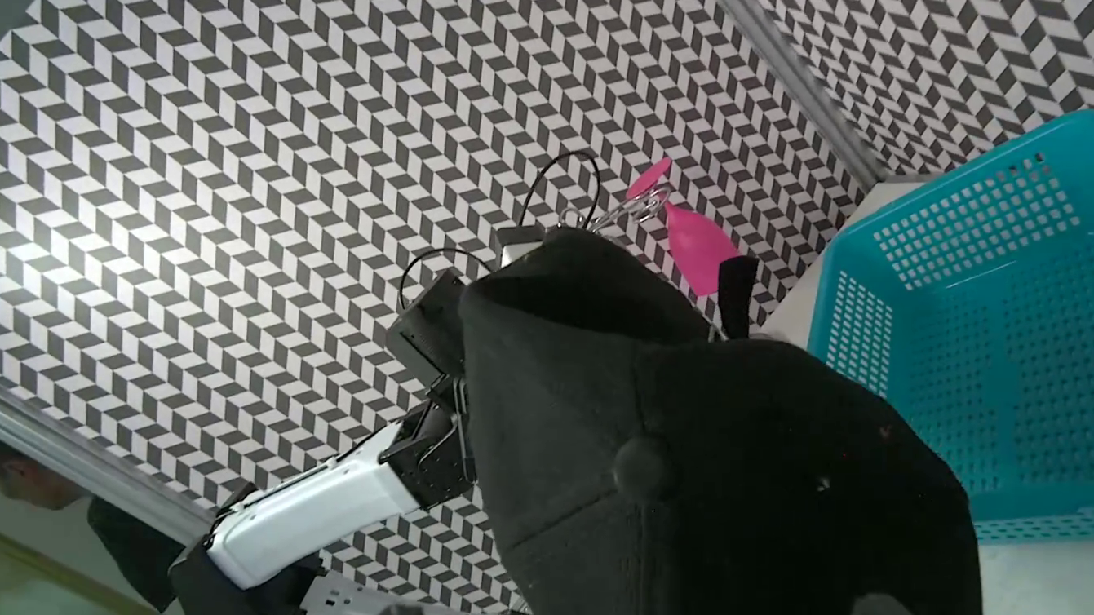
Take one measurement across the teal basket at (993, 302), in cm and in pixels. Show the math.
True size ≈ 33.2 cm
Opposite edges: (938, 178), (1064, 537)
Size in pixels = √((1064 - 938)² + (537 - 178)²) = 380 px
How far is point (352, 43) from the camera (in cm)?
66.6
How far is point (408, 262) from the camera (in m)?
0.729
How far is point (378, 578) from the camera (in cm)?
81.0
